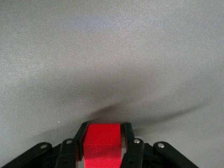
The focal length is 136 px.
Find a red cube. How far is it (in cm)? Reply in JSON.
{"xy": [102, 143], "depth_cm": 12.1}
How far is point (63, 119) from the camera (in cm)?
14.5
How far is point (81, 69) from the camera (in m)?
0.13
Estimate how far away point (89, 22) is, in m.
0.12
